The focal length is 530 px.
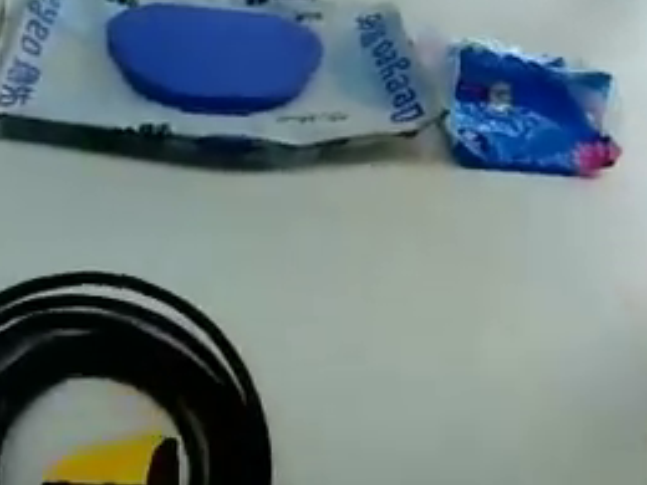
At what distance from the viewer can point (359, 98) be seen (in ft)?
0.824

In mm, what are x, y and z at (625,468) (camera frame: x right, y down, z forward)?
(128, 103, 188)

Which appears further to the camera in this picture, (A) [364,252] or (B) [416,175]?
(B) [416,175]

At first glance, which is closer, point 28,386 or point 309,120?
point 28,386

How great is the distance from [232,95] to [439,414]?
0.156m

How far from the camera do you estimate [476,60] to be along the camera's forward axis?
0.875ft

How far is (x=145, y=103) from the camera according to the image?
214 millimetres

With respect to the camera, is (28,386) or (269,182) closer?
(28,386)

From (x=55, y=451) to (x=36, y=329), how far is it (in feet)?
0.129

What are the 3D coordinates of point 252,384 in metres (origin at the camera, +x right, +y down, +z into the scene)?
(-0.023, 0.045, 0.162)

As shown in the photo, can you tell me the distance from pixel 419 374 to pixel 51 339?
13.2cm

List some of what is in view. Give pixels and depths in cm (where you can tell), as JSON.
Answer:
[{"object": "small blue packet", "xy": [531, 105], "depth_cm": 29.4}, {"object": "blue lid", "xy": [215, 65], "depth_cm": 23.0}, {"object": "coiled black cable", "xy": [90, 411]}, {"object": "white table", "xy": [424, 319], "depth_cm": 20.5}]

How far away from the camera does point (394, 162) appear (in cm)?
24.7

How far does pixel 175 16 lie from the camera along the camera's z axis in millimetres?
242

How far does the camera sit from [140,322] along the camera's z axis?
0.168 meters

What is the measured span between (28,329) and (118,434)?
1.73 inches

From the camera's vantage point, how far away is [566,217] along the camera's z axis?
0.263 meters

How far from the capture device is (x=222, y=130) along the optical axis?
0.702 ft
